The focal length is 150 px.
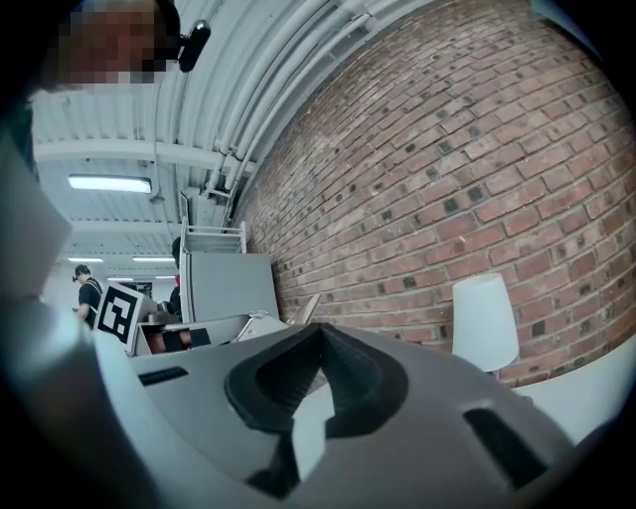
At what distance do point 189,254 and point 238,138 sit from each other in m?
1.271

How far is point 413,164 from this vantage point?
40.9 cm

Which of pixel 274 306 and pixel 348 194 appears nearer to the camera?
pixel 348 194

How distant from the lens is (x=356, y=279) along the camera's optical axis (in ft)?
1.901

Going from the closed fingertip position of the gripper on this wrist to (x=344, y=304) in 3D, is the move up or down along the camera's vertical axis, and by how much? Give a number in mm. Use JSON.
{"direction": "down", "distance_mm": 181}

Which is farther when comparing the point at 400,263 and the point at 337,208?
the point at 337,208

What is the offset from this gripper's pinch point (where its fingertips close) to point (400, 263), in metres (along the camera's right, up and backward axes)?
(0.269, 0.009, -0.347)

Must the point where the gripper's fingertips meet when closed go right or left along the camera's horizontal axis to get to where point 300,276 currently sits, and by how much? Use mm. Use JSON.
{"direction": "left", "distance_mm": 109}

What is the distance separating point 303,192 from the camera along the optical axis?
841mm

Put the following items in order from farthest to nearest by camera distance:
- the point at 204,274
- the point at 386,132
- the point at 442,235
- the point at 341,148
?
the point at 204,274
the point at 341,148
the point at 386,132
the point at 442,235

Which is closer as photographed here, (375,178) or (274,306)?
(375,178)

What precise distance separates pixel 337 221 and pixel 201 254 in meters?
0.753

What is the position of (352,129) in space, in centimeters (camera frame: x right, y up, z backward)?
(14.7, 56.4, -58.0)

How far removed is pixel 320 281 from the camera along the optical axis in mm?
730

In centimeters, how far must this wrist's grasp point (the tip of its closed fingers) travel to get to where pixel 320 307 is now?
66.5

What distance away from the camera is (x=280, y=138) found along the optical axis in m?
1.113

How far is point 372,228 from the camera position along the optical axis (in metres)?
0.532

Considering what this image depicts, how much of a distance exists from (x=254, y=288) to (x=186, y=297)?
15.19 inches

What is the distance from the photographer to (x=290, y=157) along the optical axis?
96.4 centimetres

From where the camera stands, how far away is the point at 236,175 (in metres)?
1.379

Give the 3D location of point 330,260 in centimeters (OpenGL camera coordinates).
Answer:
(4.4, -4.8, -68.2)

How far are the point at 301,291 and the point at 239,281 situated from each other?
371 millimetres

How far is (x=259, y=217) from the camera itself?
4.367 feet

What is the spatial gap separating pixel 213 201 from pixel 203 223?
0.619 meters

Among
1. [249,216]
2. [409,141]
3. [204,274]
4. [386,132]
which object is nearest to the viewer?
[409,141]

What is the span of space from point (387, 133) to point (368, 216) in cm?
34.0

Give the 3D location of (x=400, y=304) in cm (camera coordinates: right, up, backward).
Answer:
(26.7, -18.1, -44.8)
